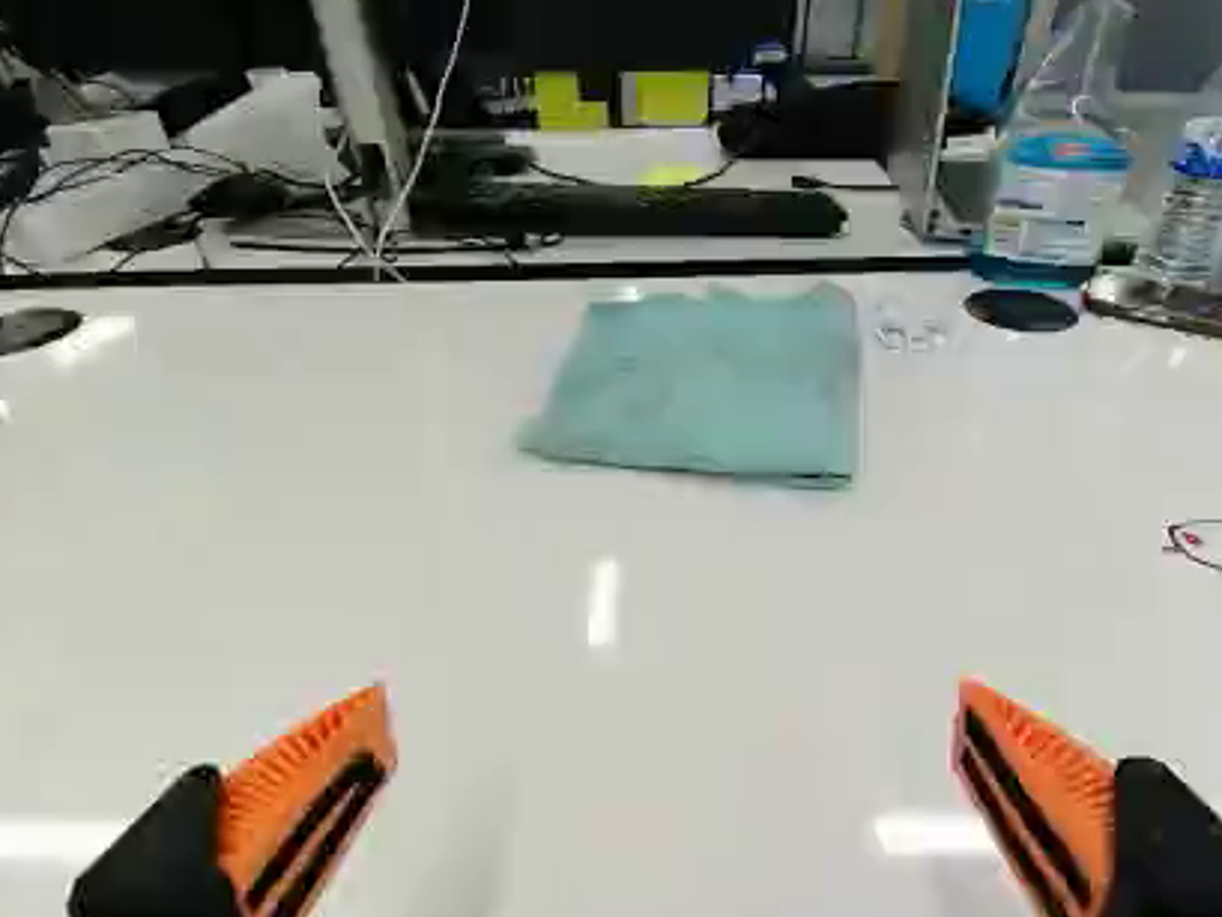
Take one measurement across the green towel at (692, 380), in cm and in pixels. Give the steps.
Physical span ≈ 20.7 cm
Edge pixels: (553, 376), (857, 385)
Span in the image = √((857 - 553)² + (385 - 376)²) = 304 px
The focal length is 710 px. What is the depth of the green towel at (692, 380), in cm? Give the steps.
Depth = focal length × physical span / span in the image = 710 × 20.7 / 304 = 48.3 cm
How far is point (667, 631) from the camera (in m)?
0.32
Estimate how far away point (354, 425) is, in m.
0.44
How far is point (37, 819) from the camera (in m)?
0.24
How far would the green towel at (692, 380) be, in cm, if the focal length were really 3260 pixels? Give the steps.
Depth = focal length × physical span / span in the image = 3260 × 20.7 / 304 = 222.0 cm
